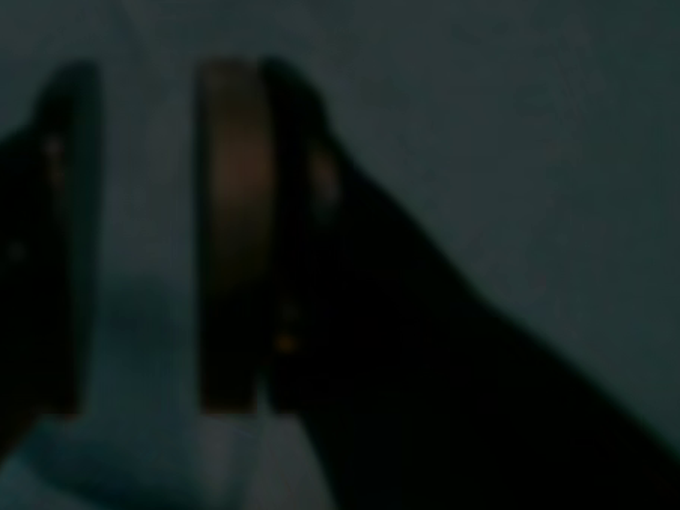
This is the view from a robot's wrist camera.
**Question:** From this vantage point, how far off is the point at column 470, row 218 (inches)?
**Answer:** 6.5 in.

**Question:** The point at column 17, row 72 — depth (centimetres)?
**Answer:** It's 17.5 cm away.

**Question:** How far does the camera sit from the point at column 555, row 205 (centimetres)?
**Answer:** 16.2 cm or so.

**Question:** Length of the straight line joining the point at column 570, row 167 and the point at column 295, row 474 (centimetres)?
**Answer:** Somewhere around 8.3 cm.

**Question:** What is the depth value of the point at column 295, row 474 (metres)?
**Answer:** The depth is 0.179 m.

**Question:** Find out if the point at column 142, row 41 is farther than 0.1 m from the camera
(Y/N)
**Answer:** Y

